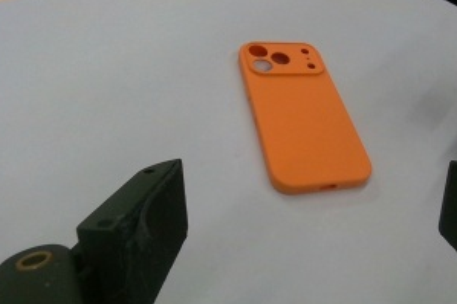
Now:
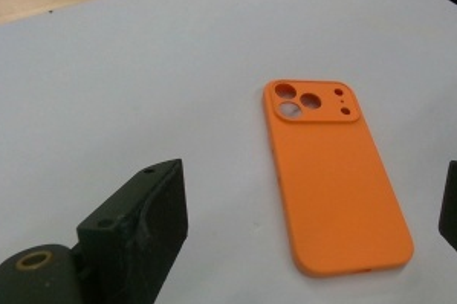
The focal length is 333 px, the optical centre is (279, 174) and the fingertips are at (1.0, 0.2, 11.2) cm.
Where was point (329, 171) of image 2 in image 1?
[298, 111]
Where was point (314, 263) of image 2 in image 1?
[287, 179]
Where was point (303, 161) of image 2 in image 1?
[275, 104]
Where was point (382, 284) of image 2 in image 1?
[349, 199]
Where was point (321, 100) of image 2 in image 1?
[290, 57]
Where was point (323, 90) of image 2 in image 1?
[291, 50]
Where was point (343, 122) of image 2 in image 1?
[309, 75]
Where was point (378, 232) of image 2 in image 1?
[341, 156]
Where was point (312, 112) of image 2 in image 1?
[282, 67]
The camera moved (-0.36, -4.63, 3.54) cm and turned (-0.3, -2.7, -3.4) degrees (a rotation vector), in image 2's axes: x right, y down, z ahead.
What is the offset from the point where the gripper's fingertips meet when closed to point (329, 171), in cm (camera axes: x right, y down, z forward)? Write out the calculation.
Same point in image 1: (298, 111)
Lens distortion: small
With the camera's turn undone = (298, 111) rotated by (0.3, 2.7, 3.4) degrees = (318, 111)
Parallax in y = 111 − 171 = -60 px
Pixels from centre = 111 − 174 = -63 px
Depth = (focal length × move down − pixels from centre × move ahead) ÷ parallax = (333 × (-4.63) − (-63) × 3.54) ÷ (-60) = (-1541.79 − (-223.02)) ÷ (-60) = -1318.77 ÷ (-60) = 22.0 cm
Right of the camera = (x − centre x) × depth ÷ focal length = (329 − 279) × 22.0 ÷ 333 = 3.3 cm
Down from the camera = (y − centre y) × depth ÷ focal length = (171 − 174) × 22.0 ÷ 333 = -0.2 cm
From the fingertips = (right, down, depth) − fingertips = (3.3, -0.2, 22.0) − (1.0, 0.2, 11.2) = (2.3, -0.4, 10.8) cm
Between the fingers? no
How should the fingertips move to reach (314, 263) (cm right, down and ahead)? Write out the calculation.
Same point in image 1: (287, 179)
Lens distortion: small
With the camera's turn undone = (287, 179) rotated by (0.3, 2.7, 3.4) degrees = (302, 178)
Parallax in y = 178 − 263 = -85 px
Pixels from centre = 178 − 174 = 4 px
Depth = (focal length × move down − pixels from centre × move ahead) ÷ parallax = (333 × (-4.63) − 4 × 3.54) ÷ (-85) = (-1541.79 − 14.16) ÷ (-85) = -1555.95 ÷ (-85) = 18.3 cm
Right of the camera = (x − centre x) × depth ÷ focal length = (314 − 279) × 18.3 ÷ 333 = 1.9 cm
Down from the camera = (y − centre y) × depth ÷ focal length = (263 − 174) × 18.3 ÷ 333 = 4.9 cm
From the fingertips = (right, down, depth) − fingertips = (1.9, 4.9, 18.3) − (1.0, 0.2, 11.2) = (0.9, 4.7, 7.1) cm
Between the fingers? no
